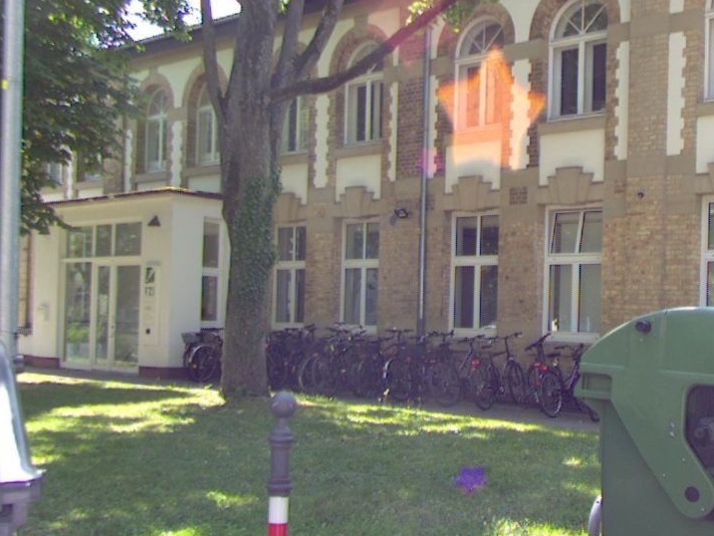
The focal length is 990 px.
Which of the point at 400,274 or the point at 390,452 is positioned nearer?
the point at 390,452

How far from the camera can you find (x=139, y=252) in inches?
841

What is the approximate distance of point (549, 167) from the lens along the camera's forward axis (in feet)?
54.8

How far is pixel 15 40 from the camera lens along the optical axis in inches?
213

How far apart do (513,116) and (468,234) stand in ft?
13.2

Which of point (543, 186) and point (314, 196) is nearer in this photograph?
point (543, 186)

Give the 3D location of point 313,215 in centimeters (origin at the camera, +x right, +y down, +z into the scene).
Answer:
(-87, -104, 2061)

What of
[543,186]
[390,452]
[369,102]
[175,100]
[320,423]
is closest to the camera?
[390,452]

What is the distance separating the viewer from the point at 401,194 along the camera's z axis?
61.7 feet

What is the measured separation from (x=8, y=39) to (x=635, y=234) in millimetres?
11702

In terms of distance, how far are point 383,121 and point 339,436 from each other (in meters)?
10.7

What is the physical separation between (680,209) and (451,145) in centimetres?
478

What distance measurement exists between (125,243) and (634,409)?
74.6 ft

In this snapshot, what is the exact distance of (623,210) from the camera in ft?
51.1

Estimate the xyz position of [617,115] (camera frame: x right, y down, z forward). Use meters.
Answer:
(4.22, -2.38, 15.74)

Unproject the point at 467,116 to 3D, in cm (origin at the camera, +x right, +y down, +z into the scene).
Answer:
(212, -277, 1879)

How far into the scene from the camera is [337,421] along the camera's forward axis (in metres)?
10.6

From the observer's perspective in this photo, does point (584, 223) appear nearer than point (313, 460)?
No

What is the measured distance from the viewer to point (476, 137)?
58.4ft

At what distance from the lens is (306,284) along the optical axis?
20.7m

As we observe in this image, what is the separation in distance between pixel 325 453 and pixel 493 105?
1103 cm

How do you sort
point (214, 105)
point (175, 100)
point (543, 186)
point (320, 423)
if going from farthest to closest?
point (175, 100) → point (543, 186) → point (214, 105) → point (320, 423)

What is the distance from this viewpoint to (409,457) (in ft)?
27.4
